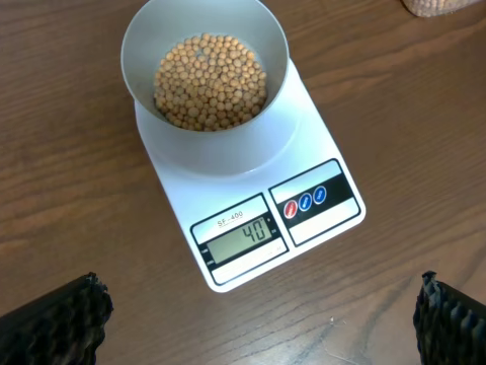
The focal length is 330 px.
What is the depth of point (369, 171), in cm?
31.7
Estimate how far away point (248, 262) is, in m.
0.28
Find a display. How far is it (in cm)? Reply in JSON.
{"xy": [252, 233], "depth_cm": 27.9}
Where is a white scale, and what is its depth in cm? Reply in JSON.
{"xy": [258, 214], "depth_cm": 28.1}
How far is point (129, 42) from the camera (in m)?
0.23
